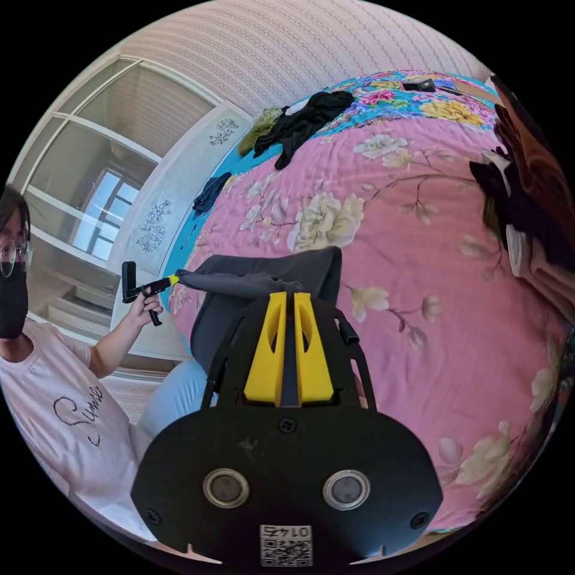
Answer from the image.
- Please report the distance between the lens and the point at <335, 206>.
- ~12.2 in
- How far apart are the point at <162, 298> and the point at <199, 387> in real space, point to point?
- ~33.8 in
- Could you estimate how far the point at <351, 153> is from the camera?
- ~12.4 in
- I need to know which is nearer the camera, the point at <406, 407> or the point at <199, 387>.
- the point at <406, 407>
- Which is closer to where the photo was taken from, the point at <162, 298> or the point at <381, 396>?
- the point at <381, 396>
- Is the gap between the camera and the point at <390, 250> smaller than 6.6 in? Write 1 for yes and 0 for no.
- 0
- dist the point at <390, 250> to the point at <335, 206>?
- ~6.2 in
